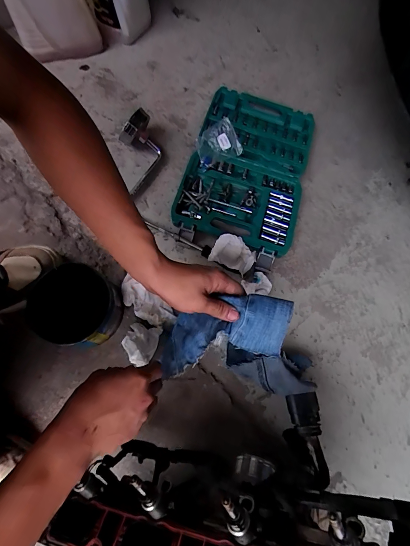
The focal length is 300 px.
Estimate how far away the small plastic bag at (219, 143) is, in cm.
62.1
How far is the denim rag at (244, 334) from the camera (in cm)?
40.0
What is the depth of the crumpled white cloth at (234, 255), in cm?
55.0
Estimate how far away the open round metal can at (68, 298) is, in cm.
48.7
